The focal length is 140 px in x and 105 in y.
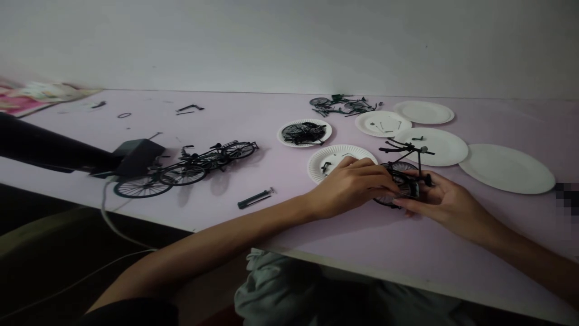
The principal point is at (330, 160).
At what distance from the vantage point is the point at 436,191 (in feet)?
0.716

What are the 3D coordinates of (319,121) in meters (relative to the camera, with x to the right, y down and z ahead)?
(-0.032, -0.154, 0.423)

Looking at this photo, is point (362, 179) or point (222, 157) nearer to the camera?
point (362, 179)

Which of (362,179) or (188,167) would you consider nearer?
(362,179)

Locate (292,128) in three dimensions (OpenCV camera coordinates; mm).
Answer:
(-109, -124, 407)

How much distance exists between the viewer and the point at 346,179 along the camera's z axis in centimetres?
17.6

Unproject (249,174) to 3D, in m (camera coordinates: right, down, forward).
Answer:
(-0.182, 0.040, 0.322)

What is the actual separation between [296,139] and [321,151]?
0.275ft

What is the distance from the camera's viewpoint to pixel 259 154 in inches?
14.57

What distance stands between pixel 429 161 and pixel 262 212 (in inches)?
13.51

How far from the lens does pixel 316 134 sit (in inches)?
14.94

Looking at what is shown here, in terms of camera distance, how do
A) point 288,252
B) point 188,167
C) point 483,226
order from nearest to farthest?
point 483,226
point 288,252
point 188,167

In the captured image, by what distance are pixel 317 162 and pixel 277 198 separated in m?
0.124

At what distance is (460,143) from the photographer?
1.089ft

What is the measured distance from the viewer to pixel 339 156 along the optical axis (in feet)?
1.110

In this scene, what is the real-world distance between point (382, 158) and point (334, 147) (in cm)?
11.6

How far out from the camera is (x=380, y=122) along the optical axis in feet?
1.363

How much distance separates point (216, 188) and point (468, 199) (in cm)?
44.2

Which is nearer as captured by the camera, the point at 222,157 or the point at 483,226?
the point at 483,226

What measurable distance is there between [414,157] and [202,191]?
47.0 cm

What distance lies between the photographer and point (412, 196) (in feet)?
0.724

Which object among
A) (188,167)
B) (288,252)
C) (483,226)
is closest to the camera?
(483,226)

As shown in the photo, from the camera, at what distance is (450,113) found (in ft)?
1.383
